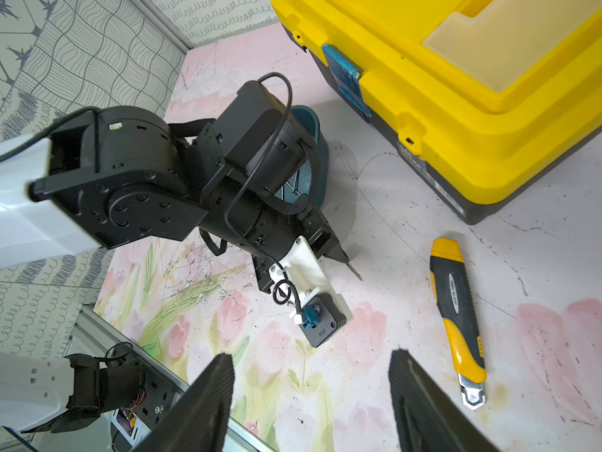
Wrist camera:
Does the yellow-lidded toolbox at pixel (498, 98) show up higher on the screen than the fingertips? yes
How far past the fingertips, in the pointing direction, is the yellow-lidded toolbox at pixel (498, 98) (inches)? 3.9 inches
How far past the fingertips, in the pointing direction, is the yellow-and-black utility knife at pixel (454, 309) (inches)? 5.3 inches
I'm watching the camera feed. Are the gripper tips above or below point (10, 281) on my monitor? below
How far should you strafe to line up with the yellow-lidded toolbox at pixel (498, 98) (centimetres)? 10.9 centimetres to the right
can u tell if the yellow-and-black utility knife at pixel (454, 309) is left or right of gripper right
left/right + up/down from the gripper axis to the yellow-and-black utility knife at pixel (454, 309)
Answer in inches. 5.9 inches to the right, 4.2 inches down
